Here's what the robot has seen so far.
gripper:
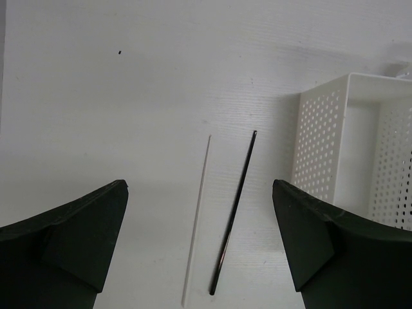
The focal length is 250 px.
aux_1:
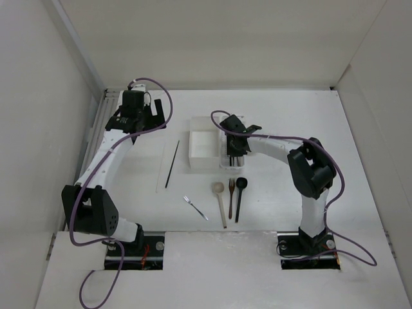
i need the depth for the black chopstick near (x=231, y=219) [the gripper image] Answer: ~33.6 cm
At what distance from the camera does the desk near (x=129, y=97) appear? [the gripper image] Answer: ~31.5 cm
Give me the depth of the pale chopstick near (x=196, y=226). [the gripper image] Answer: ~33.3 cm
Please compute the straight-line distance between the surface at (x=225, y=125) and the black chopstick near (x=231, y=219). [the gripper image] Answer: ~12.6 cm
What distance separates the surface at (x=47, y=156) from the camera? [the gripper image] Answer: ~30.9 cm
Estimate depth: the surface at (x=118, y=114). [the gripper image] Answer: ~31.5 cm
